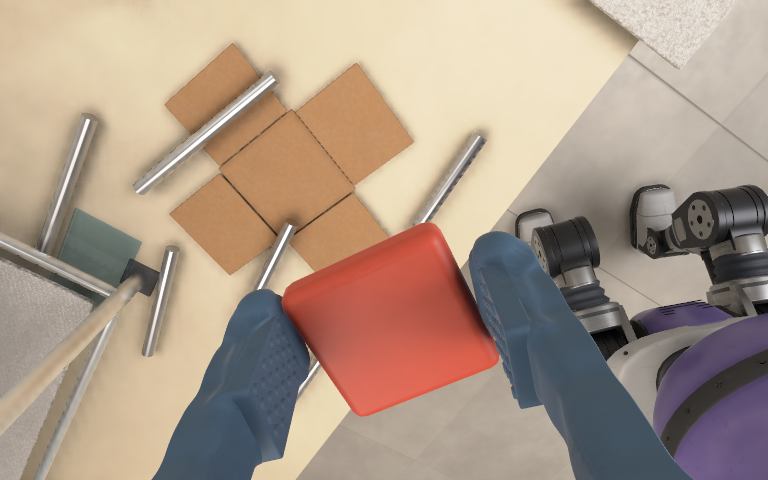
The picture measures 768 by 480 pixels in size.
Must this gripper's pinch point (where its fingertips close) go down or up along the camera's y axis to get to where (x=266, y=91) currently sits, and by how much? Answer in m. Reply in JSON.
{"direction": "up", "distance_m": 0.182}

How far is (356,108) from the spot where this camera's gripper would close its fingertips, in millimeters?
436

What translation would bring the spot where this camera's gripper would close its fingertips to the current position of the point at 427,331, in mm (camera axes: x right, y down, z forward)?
(11, 5, -6)

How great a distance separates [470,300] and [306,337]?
0.046m

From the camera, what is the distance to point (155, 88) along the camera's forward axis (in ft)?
1.753

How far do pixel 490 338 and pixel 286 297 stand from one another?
0.058 meters

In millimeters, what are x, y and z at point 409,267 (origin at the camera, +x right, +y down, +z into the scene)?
(7, 7, 120)

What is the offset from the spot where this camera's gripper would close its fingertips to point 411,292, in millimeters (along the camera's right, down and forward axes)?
(7, -6, -11)

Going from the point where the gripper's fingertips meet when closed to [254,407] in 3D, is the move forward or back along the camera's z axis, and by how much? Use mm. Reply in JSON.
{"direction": "back", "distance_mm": 33}

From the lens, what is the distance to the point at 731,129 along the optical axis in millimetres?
1271

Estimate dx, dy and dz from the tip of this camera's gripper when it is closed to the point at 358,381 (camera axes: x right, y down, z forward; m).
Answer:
(-0.008, 0.021, 0.000)

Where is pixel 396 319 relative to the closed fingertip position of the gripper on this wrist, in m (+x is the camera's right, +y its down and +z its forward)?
(0.003, 0.002, -0.008)

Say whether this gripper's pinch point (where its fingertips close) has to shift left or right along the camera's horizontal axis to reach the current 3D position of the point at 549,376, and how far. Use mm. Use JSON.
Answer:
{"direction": "right", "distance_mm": 30}

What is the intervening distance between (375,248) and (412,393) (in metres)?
0.046

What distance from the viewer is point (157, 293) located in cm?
62.7

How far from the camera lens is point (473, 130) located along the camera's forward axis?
1.801 feet

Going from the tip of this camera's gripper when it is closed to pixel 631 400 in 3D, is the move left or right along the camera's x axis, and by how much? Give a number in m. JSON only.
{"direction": "right", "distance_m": 0.038}

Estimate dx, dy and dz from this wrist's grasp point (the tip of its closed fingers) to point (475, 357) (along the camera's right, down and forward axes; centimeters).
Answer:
(2.5, 1.3, -0.3)

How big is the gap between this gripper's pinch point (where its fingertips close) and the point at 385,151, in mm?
438

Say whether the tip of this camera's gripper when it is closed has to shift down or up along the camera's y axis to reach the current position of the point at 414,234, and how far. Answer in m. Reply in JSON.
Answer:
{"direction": "up", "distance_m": 0.021}
